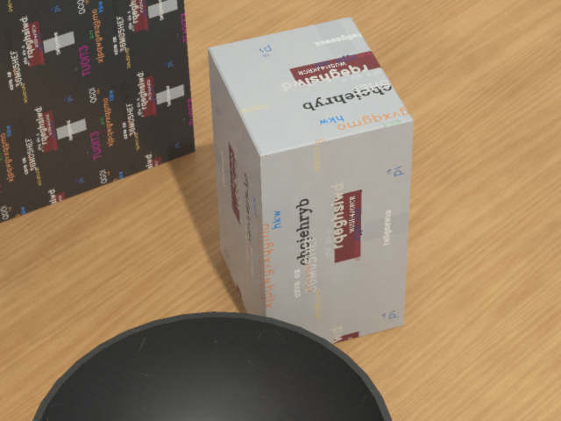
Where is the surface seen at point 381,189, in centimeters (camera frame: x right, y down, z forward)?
(4.2, -0.9, 66.7)

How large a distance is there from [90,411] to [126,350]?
2.9 centimetres

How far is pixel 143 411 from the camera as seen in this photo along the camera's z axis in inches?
26.39

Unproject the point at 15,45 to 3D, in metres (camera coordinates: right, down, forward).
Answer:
(-0.119, -0.074, 0.723)

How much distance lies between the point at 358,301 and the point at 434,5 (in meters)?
0.255

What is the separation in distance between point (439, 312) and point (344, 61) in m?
0.134

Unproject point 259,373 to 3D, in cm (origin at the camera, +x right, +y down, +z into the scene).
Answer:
(-0.9, 6.8, 67.2)

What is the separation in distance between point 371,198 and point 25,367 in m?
0.175

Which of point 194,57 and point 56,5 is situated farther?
point 194,57

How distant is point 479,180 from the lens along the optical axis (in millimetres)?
801

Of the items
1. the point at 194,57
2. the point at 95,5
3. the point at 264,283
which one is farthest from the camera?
the point at 194,57

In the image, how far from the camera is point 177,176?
2.648ft

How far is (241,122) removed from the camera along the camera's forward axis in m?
0.652

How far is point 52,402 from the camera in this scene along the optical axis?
2.076 feet

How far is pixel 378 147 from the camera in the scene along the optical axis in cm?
65.1

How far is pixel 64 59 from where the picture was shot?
0.741m

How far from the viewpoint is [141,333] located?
0.658 metres

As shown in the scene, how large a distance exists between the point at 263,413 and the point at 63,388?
0.287ft

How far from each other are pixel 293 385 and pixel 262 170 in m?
0.093

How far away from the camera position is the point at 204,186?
80.2 cm

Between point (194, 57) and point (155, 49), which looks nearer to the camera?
point (155, 49)

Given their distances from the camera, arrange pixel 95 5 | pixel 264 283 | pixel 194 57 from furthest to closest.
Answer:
pixel 194 57 > pixel 95 5 > pixel 264 283
